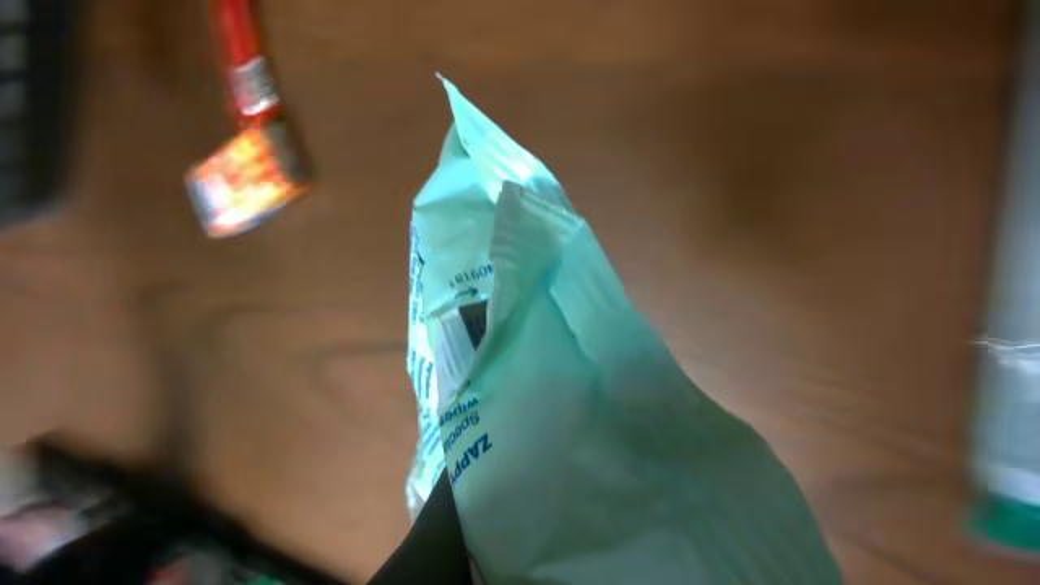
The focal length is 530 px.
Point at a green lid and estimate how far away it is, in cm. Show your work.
Position in the image: (1005, 519)
Opposite edges: (1003, 543), (1014, 500)
Span in the image = √((1014 - 1003)² + (543 - 500)²) = 44 px
Physical span ≈ 2.1 cm
Depth = focal length · physical span / span in the image = 530 · 2.1 / 44 = 25.3 cm
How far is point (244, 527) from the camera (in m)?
0.44
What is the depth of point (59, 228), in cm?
49.3
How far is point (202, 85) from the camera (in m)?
0.41
